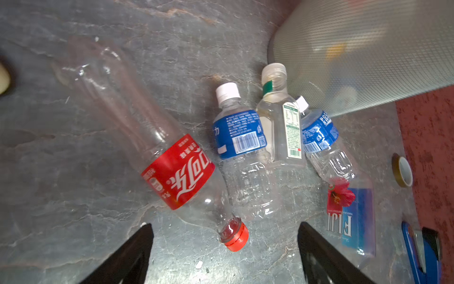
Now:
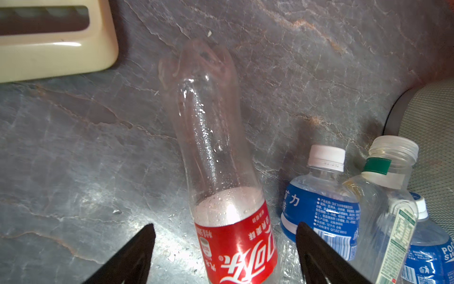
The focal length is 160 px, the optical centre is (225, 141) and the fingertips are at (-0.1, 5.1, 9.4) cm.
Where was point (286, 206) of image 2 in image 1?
[216, 140]
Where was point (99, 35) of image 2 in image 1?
out of view
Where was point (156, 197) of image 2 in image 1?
[107, 183]
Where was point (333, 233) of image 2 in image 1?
[243, 134]
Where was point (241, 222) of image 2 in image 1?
[170, 148]
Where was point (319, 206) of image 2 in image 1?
[229, 123]
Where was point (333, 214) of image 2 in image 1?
[238, 122]
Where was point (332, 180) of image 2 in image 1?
[234, 105]
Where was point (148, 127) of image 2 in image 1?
[71, 131]
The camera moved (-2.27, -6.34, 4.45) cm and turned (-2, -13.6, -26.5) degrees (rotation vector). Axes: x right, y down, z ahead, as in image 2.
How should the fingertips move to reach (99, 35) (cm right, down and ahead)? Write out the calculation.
Match in image 1: out of view, so can't triangulate
Depth by eye ~ 11.7 cm
Right of the camera ~ -9.3 cm
Down from the camera ~ -7.2 cm
From the fingertips = (right, down, depth) - fingertips = (-9.3, -7.2, 11.7) - (-0.1, 5.1, 9.4) = (-9.2, -12.3, 2.3) cm
Between the fingers? no
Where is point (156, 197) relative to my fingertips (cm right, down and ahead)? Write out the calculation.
Match in image 1: (107, 183)
Lens distortion: small
Corrected for the turn = (107, 183) rotated by (2, 13.6, 26.5) degrees = (153, 131)
Disparity in y = 131 - 197 = -66 px
Pixels from centre = 131 - 141 = -10 px
Depth = (focal length * move down - pixels from centre * move ahead) / disparity = (160 * (-6.34) - (-10) * 4.45) / (-66) = (-1014.4 - (-44.5)) / (-66) = -969.9 / (-66) = 14.7 cm
Right of the camera ~ -6.3 cm
Down from the camera ~ 4.8 cm
From the fingertips = (right, down, depth) - fingertips = (-6.3, 4.8, 14.7) - (-0.1, 5.1, 9.4) = (-6.2, -0.3, 5.3) cm
Between the fingers? no
